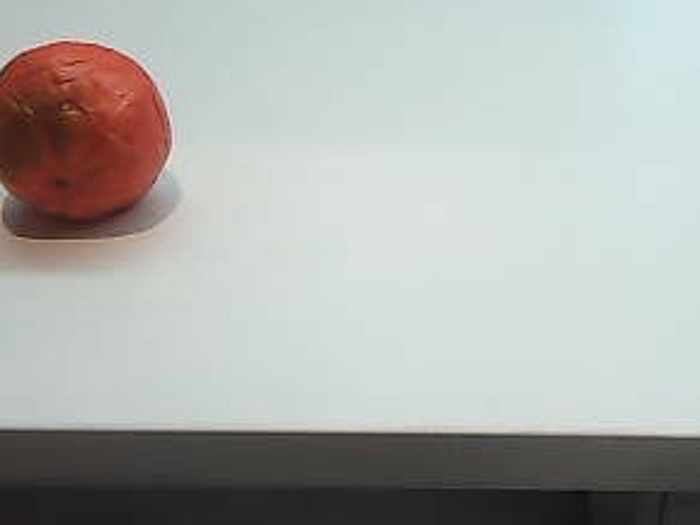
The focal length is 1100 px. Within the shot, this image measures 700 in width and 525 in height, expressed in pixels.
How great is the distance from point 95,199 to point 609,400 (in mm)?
229

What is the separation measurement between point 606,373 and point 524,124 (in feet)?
0.72

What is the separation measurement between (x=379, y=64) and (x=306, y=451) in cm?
34.1

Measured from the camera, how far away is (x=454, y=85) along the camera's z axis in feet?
2.06

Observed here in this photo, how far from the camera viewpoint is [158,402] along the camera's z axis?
38.2cm

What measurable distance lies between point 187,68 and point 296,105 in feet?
0.28

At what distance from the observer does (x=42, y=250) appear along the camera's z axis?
471 millimetres

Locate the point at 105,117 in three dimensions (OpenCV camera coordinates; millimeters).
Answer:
(-99, -60, 461)

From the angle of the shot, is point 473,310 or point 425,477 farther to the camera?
point 473,310

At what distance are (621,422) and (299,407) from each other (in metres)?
0.11

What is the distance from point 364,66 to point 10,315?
0.29 meters

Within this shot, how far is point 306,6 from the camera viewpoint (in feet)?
2.48

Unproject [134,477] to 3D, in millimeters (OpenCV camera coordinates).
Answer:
(-70, 71, 381)

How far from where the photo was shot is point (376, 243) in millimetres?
472

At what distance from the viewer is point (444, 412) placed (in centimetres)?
37.3

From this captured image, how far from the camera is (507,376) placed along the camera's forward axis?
0.39 metres

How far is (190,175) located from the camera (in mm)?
530

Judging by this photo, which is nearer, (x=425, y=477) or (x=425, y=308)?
(x=425, y=477)

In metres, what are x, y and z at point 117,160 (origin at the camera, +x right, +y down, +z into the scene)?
(-0.095, -0.042, 0.467)

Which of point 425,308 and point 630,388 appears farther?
point 425,308

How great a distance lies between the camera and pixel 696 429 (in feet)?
1.19
